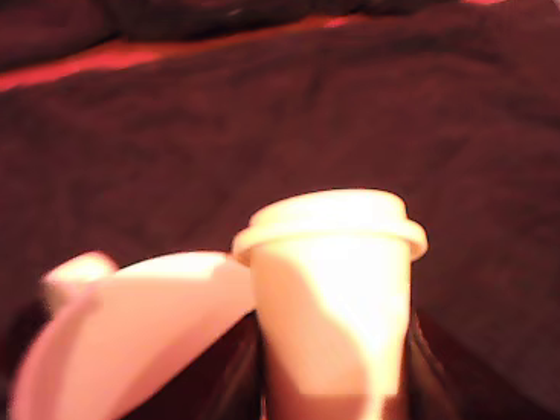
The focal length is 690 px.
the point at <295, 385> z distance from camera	4.3 inches.
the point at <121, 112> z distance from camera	14.2 inches.
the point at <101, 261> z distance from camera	8.3 inches.
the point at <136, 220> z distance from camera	12.3 inches.
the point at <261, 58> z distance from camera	15.8 inches.
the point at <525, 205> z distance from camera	12.9 inches.
